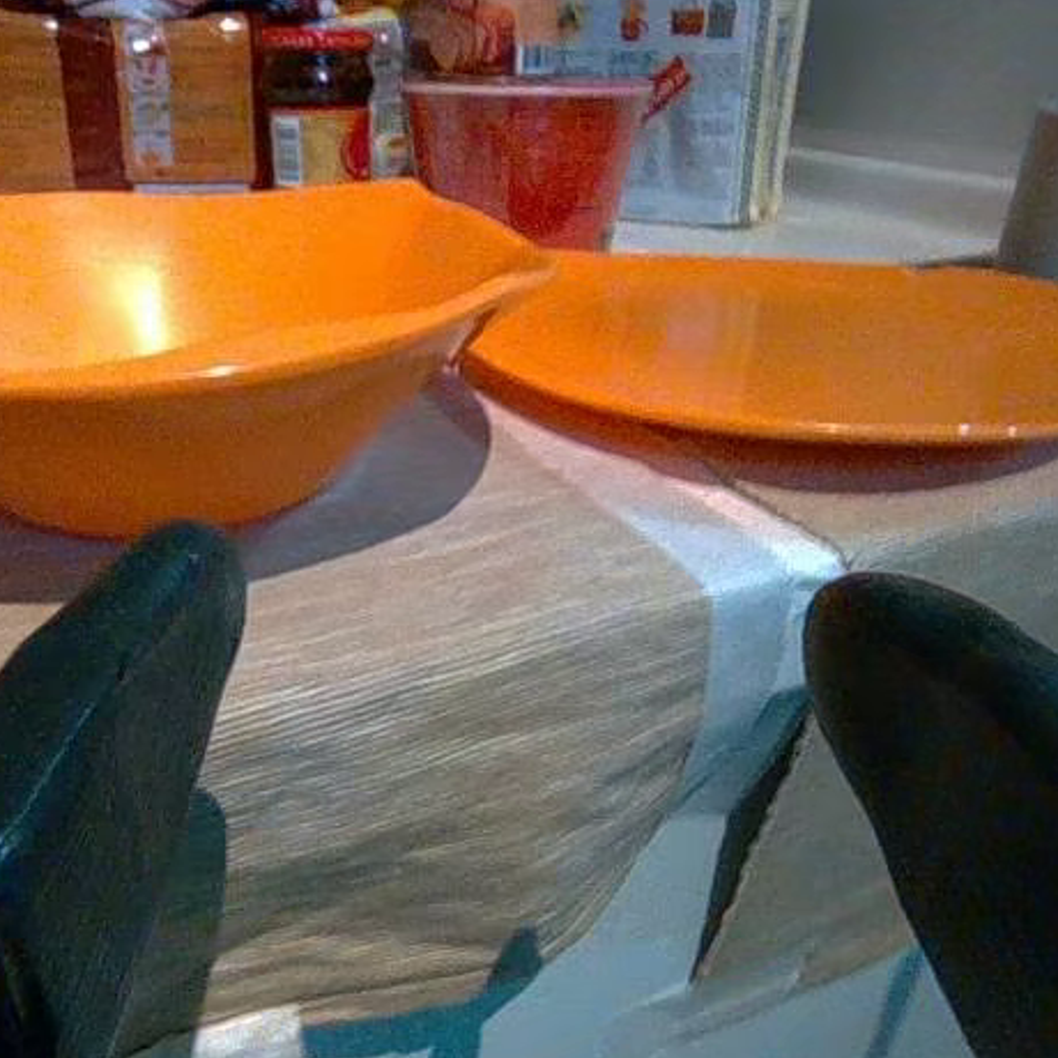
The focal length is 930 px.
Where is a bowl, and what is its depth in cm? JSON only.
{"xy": [530, 152], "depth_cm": 44.9}
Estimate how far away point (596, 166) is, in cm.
46.1
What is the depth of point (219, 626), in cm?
9.3
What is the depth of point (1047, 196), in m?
0.366
